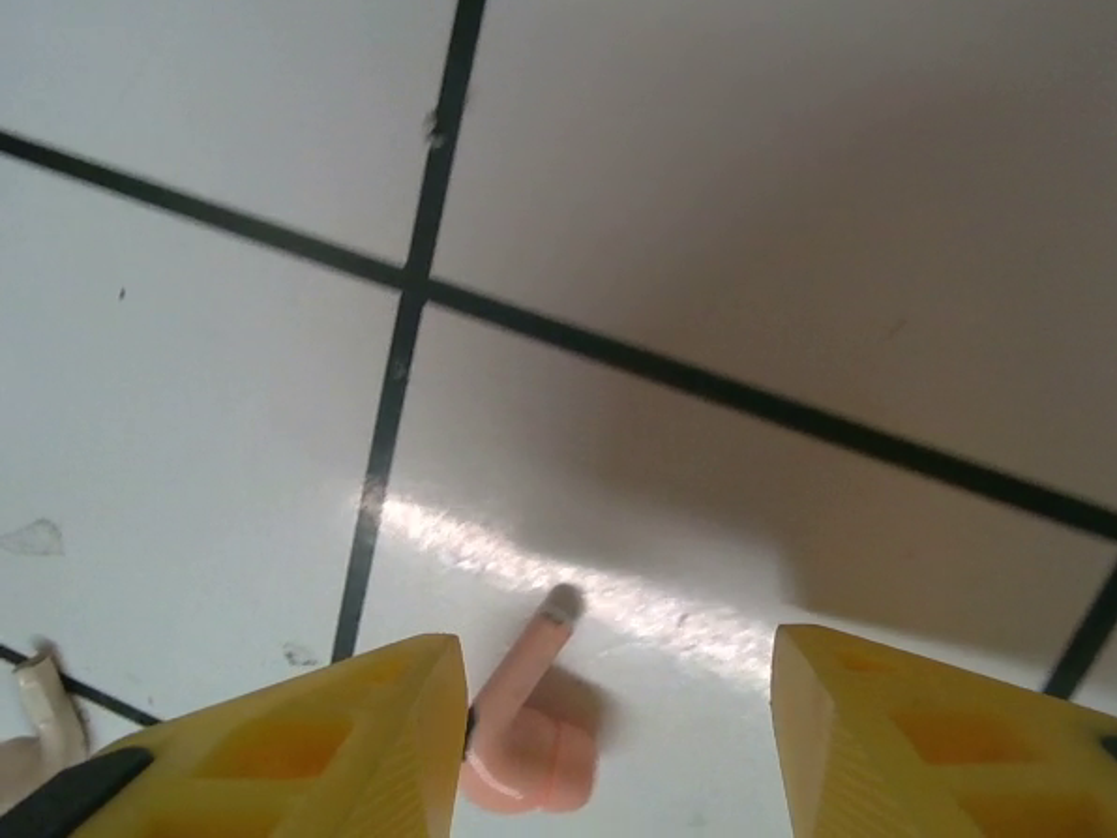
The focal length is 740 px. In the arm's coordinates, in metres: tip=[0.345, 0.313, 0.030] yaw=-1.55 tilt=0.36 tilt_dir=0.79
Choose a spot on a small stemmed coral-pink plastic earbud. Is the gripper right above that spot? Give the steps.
Small stemmed coral-pink plastic earbud: pixel (531, 762)
Going straight down, the gripper lands at: (642, 607)
Gap right in the picture ≈ -0.014 m
Gap up in the picture ≈ -0.022 m
Picture right, in the arm's axes = (cos(yaw), sin(yaw)) = (cos(-1.55), sin(-1.55)) = (0.021, -1.000)
Picture up, in the arm's axes = (-sin(yaw), cos(yaw)) = (1.000, 0.021)
Move = gap right · picture right + gap up · picture up = -0.014 · (0.021, -1.000) + (-0.022) · (1.000, 0.021) = (-0.022, 0.014) m
New position = tip + move = (0.345, 0.313) + (-0.022, 0.014) = (0.323, 0.327) m
Length of the move = √((-0.022)² + 0.014²) = 0.026 m
Lined up (within 0.02 m)? 0.026 ≥ 0.02, so no
